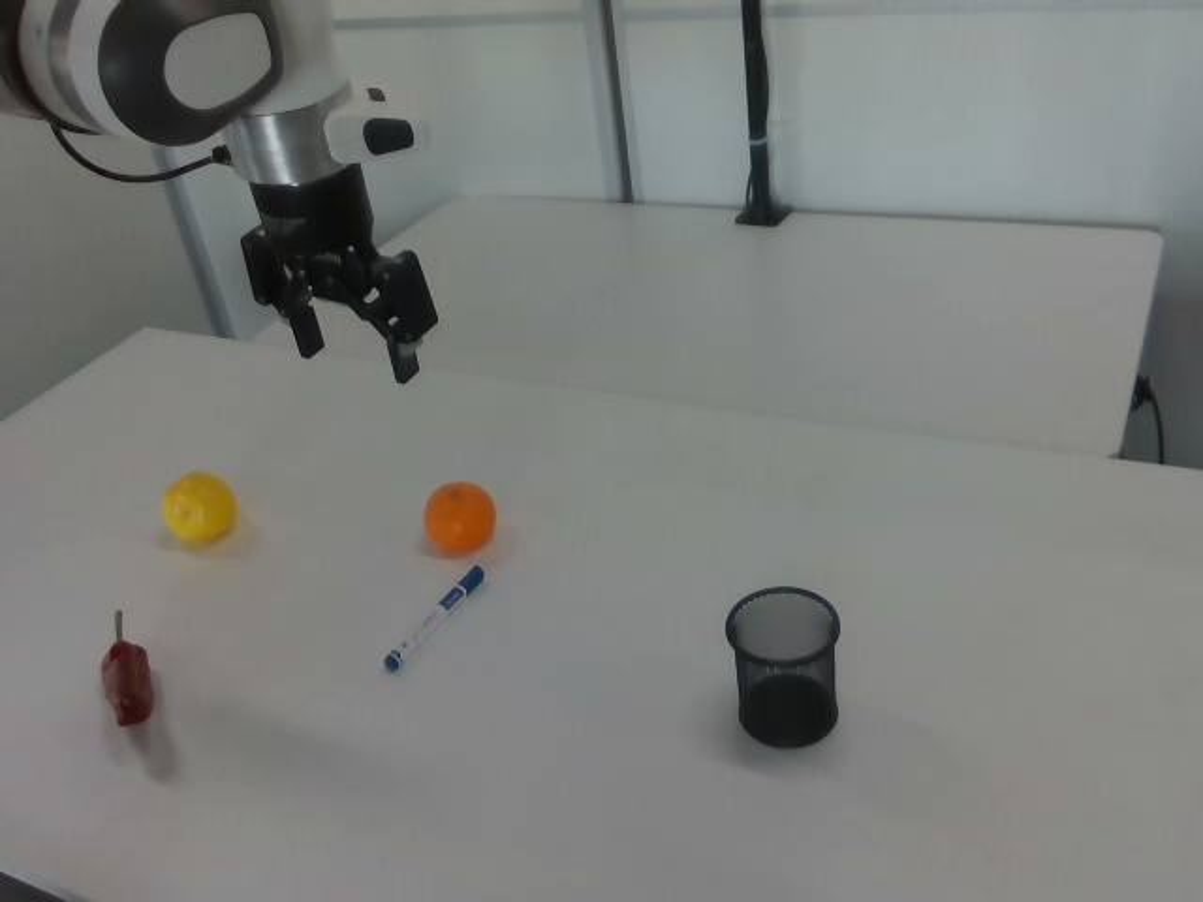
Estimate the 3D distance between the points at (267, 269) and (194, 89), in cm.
23.1
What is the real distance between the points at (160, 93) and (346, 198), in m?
0.166
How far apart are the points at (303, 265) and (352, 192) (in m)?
0.076
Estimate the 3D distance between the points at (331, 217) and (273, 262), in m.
0.104
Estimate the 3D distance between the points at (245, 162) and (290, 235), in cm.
5.6
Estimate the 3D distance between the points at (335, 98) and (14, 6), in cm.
18.3
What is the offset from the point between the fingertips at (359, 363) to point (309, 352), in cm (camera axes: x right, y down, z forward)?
-4.2, -1.0, 1.1
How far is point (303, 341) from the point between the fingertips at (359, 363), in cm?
4.7
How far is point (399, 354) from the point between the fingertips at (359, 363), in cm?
5.6
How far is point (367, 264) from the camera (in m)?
0.796
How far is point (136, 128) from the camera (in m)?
0.629
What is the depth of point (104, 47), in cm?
60.2
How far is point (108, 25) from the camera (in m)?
0.601
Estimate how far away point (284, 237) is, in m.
0.771
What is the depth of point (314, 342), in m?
0.891
